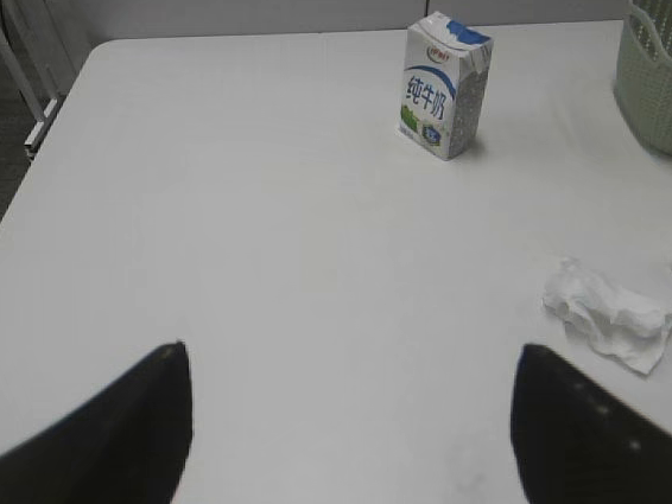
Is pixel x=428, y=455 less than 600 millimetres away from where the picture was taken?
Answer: yes
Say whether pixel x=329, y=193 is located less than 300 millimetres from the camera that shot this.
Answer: no
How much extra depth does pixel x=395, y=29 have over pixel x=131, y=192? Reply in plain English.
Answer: Pixel x=395, y=29 sits 173 millimetres further back.
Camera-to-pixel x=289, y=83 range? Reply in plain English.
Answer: Maybe 620 millimetres.
